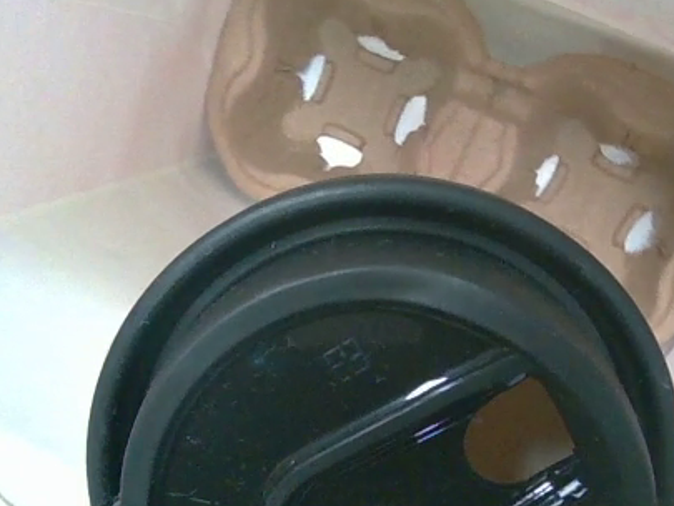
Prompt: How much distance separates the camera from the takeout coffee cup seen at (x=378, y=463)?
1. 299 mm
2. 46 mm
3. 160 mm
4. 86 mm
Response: 4.

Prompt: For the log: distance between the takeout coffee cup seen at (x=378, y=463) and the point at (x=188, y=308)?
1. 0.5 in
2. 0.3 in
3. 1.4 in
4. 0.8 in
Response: 3.

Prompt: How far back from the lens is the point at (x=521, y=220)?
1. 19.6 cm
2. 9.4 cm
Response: 2.

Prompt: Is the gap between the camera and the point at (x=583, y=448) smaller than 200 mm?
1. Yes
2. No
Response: 1.

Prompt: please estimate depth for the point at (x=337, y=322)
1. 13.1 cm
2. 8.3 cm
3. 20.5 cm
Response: 2.

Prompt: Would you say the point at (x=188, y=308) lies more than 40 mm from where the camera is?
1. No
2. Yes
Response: 2.

